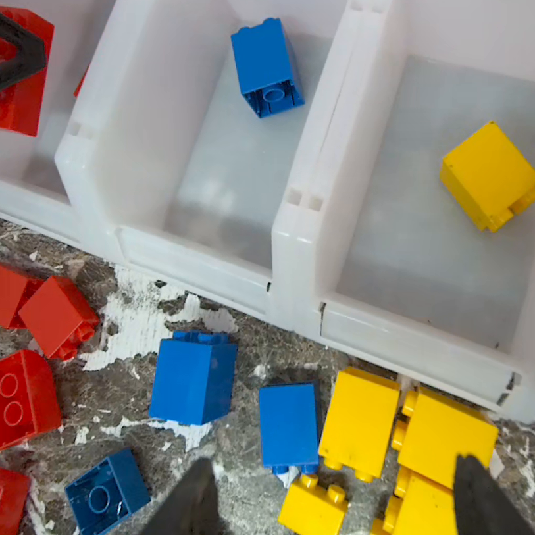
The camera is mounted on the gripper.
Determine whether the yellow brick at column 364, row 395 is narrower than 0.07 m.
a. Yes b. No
a.
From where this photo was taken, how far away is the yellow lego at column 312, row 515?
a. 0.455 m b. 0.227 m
b.
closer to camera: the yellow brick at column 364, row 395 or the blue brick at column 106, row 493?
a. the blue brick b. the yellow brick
b.
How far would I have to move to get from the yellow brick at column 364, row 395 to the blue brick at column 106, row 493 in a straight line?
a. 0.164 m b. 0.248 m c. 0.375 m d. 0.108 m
a.
